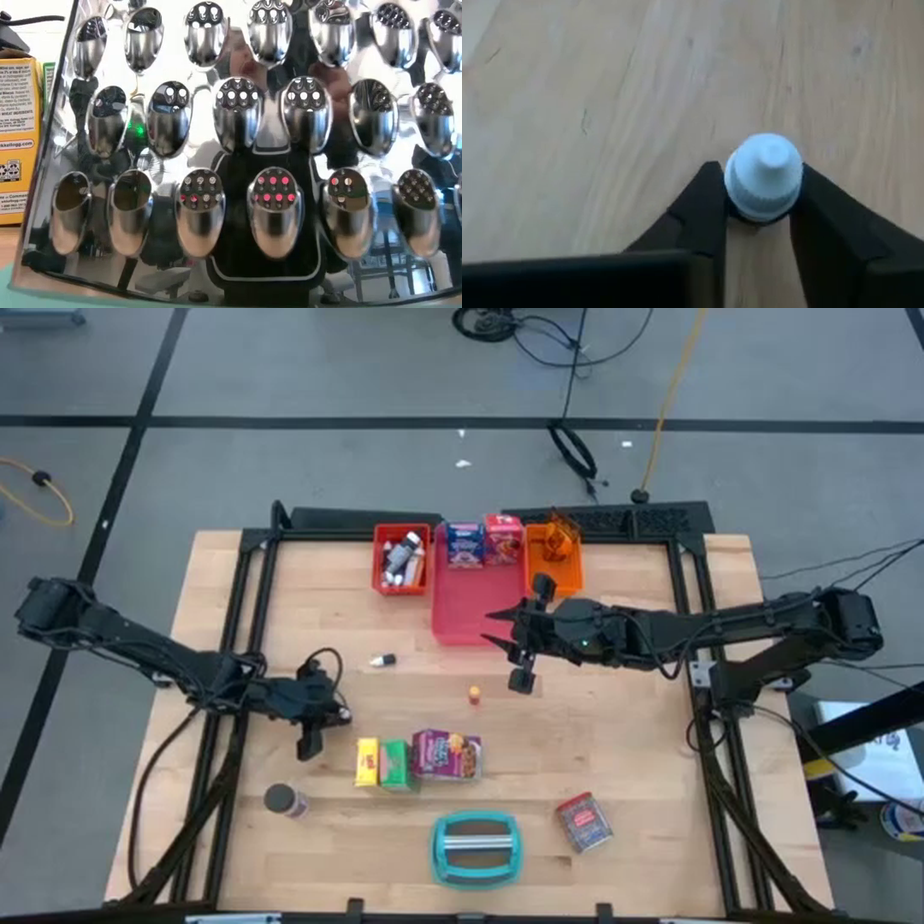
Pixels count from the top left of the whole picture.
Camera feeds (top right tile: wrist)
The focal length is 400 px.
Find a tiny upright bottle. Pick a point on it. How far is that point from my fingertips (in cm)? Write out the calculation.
Where the fingertips would meet: pixel (758, 177), depth ≈ 11.0 cm
Tiny upright bottle: pixel (763, 175), depth ≈ 8.1 cm
Forward = object depth - fingertip depth = 8.1 - 11.0 = -2.9 cm
Right of the fingertips ≈ -0.2 cm
Down from the fingertips ≈ -0.5 cm
Distance = √(forward² + right² + down²) = √((-2.9)² + (-0.2)² + (-0.5)²) = 2.9 cm
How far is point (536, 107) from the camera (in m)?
0.119
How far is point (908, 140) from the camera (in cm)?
13.7
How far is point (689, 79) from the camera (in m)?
0.131
